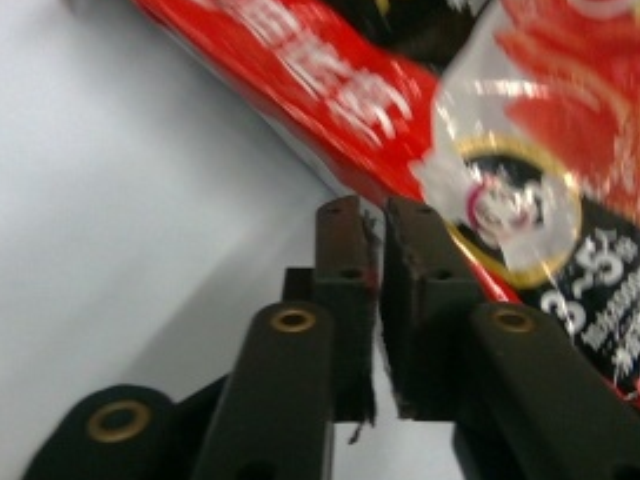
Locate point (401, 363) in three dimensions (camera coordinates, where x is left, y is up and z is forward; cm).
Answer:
(-1.3, -1.9, 8.0)

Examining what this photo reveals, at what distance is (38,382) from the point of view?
119 mm

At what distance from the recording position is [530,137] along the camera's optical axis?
11.3 cm

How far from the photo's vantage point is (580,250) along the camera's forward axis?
0.341 ft

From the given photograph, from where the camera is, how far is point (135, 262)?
130mm

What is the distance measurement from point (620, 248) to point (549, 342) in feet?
0.167

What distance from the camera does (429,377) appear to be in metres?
0.078

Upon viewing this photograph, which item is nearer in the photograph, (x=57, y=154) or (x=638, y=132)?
(x=638, y=132)

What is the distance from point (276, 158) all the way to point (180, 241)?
0.116ft

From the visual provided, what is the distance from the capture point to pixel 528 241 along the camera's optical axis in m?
0.104

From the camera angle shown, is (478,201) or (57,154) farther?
(57,154)

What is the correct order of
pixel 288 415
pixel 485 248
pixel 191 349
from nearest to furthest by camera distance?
pixel 288 415
pixel 485 248
pixel 191 349

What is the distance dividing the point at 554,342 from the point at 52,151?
129 millimetres

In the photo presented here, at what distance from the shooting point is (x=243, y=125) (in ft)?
0.479

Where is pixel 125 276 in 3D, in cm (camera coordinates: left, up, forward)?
(4.9, -0.9, 12.9)

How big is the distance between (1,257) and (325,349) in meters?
0.100

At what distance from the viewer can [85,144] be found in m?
0.138

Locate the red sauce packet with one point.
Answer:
(554,118)
